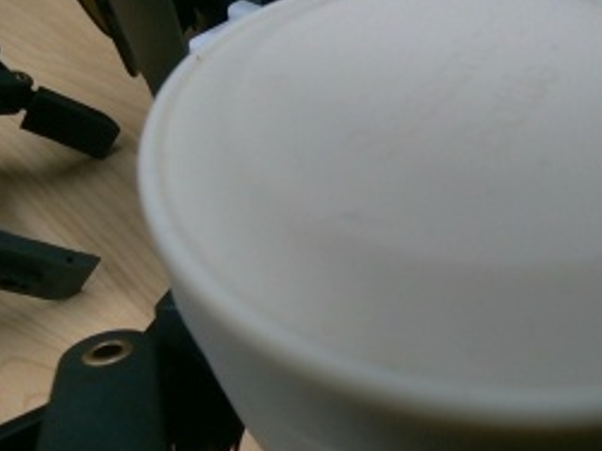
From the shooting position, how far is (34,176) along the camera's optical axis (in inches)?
9.86

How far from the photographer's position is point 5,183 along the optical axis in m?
0.250

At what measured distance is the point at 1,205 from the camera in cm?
23.8

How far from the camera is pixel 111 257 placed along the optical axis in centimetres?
20.1

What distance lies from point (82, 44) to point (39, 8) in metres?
0.079

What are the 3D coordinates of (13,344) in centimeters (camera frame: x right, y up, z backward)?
(-8.8, -3.7, -17.7)

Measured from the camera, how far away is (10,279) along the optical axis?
173 mm

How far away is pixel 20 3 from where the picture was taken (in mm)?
412

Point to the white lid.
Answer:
(492,217)

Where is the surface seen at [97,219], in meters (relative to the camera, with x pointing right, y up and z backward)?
(-0.079, 0.003, -0.220)

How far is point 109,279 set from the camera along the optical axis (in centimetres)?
19.2

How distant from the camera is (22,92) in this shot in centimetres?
23.6

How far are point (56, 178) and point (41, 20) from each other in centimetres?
19.6
